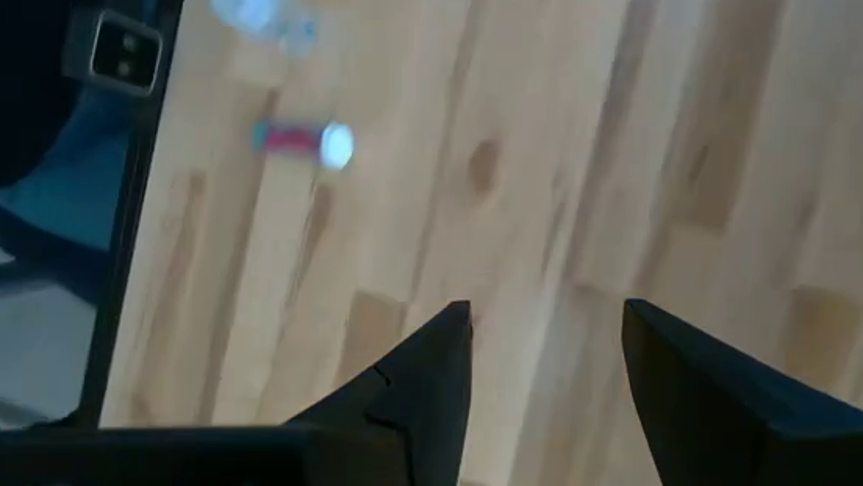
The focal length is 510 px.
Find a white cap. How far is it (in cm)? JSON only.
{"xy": [338, 138], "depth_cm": 33.6}
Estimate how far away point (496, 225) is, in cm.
32.1
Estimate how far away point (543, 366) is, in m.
0.317
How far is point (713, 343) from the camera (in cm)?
8.4
